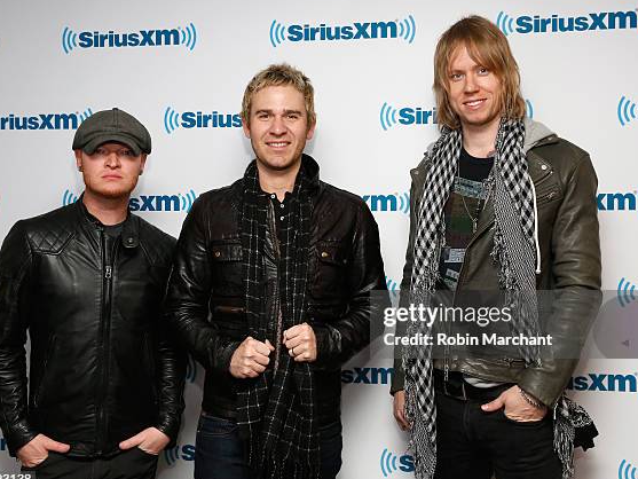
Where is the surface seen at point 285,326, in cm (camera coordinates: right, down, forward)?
(-9, 25, 186)

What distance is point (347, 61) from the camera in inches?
97.3

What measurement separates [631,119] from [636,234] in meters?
0.40

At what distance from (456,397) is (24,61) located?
2121 mm

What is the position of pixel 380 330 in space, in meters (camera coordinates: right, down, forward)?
(0.19, 0.28, 2.03)

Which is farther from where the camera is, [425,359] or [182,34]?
[182,34]

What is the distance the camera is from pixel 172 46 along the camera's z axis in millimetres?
2565

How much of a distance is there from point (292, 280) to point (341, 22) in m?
1.12

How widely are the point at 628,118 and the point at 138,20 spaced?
6.15ft

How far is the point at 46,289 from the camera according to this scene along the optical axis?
73.8 inches

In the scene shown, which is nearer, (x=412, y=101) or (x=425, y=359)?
(x=425, y=359)

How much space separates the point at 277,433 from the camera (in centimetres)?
181

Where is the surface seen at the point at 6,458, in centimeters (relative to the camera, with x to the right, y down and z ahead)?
(-126, 89, 263)

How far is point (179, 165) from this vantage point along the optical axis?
2570 mm

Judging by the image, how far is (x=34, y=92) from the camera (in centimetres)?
264

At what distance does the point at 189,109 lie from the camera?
2557mm

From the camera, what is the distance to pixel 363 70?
2.47 m

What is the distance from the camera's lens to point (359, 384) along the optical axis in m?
2.47

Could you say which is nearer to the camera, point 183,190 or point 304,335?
point 304,335

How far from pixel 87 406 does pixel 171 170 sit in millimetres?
1028

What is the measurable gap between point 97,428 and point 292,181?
3.01 ft
